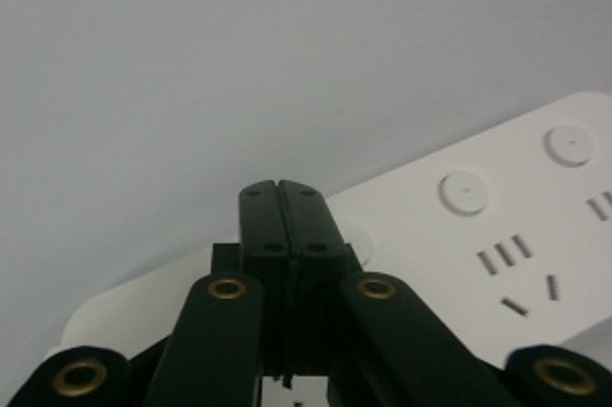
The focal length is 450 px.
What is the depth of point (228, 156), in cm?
18.0
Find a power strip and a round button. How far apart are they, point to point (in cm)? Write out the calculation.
Power strip: at (520, 223), depth ≈ 13.7 cm
Round button: at (461, 187), depth ≈ 13.9 cm
Difference in the image plane ≈ 2.1 cm
Depth difference = 13.9 - 13.7 = 0.2 cm
Distance = √(difference in the image plane² + depth difference²) = √(2.1² + 0.2²) = 2.1 cm
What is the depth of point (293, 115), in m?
0.188
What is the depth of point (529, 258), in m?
0.133
